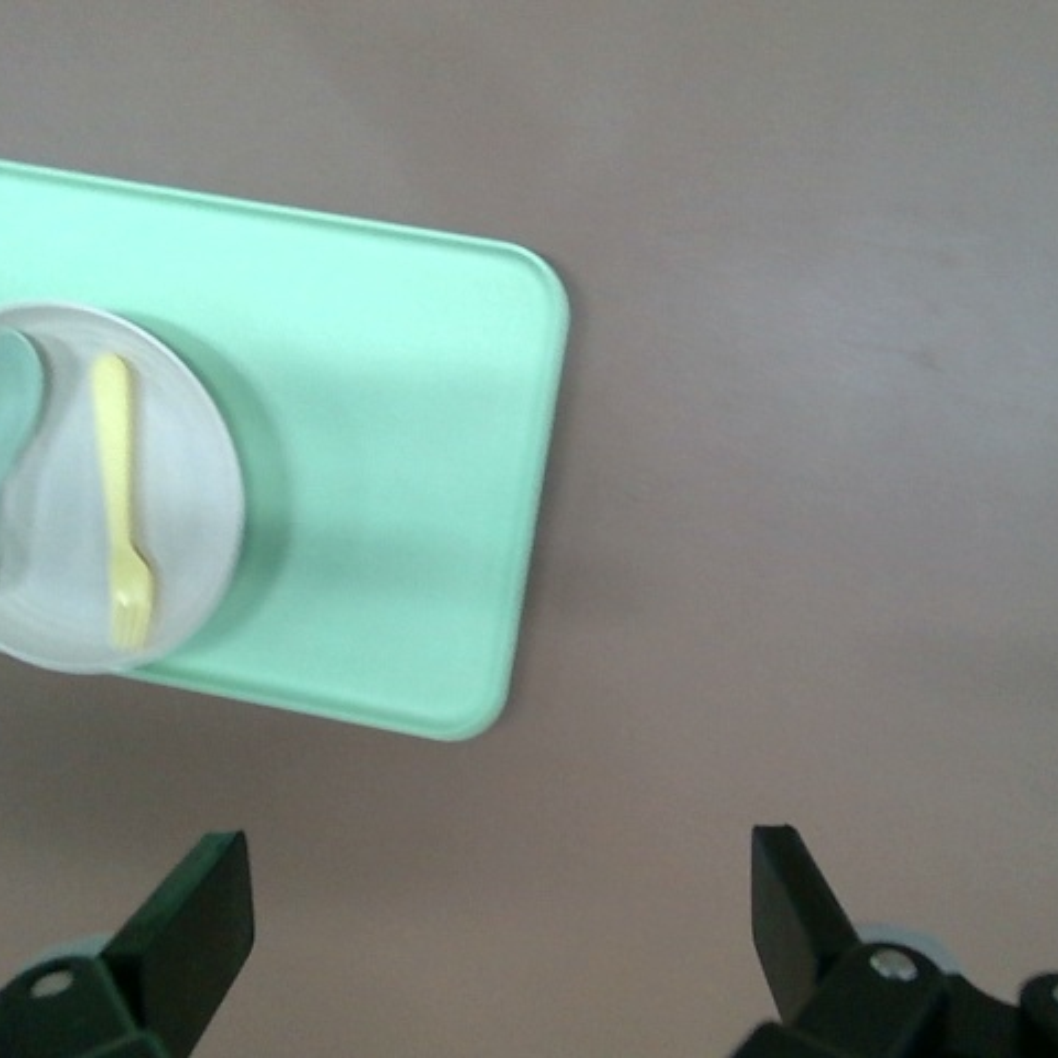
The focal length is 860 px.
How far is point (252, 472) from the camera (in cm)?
46.0
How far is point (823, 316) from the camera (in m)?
0.419
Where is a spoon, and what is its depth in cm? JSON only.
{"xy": [12, 373], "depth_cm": 44.3}
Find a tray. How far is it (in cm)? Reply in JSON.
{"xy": [380, 362], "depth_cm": 44.2}
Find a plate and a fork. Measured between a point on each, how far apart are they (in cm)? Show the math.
Plate: at (40, 611), depth: about 47.5 cm
Fork: at (128, 574), depth: about 46.6 cm
Offset in the image plane: about 5.9 cm
Depth offset = 47.5 - 46.6 = 0.9 cm
Distance = sqrt(offset in the image plane^2 + depth offset^2) = sqrt(5.9^2 + 0.9^2) = 6.0 cm
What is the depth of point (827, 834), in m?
0.473
